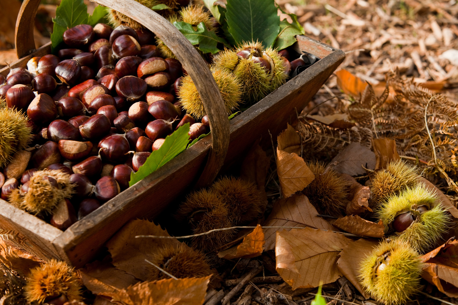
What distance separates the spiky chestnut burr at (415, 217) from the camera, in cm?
Looks like 43.8 cm.

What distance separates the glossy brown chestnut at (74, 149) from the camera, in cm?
Looks like 42.5 cm.

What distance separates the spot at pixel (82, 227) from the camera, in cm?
Looks like 37.8 cm.

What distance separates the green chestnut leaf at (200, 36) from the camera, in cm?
Looks like 52.8 cm.

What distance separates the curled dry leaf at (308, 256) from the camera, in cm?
Looks like 43.1 cm.

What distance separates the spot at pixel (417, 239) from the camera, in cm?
Looks like 43.0 cm.

